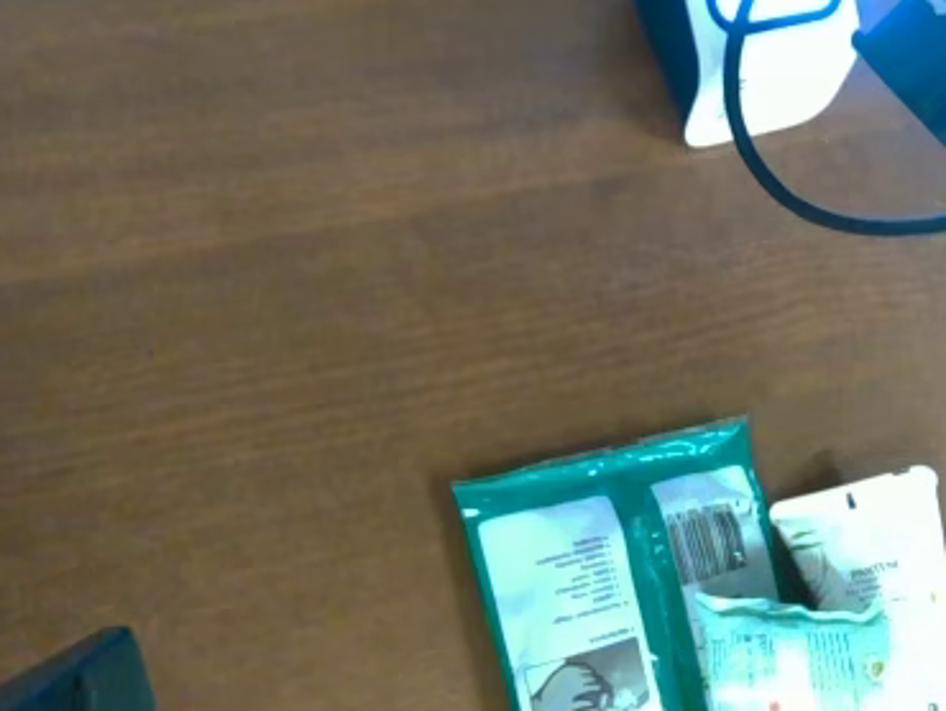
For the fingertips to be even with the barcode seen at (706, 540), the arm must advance 23 cm.
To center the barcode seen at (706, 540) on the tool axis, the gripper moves 6 cm right and 16 cm down.
